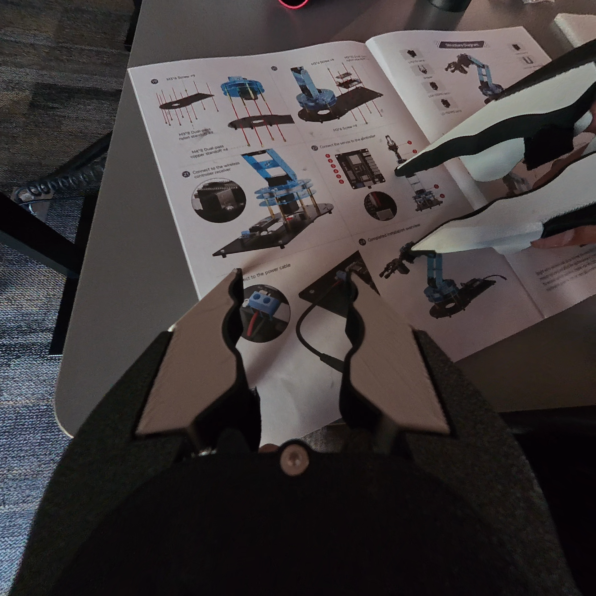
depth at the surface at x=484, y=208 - 141mm.
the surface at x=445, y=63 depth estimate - 243mm.
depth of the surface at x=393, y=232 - 178mm.
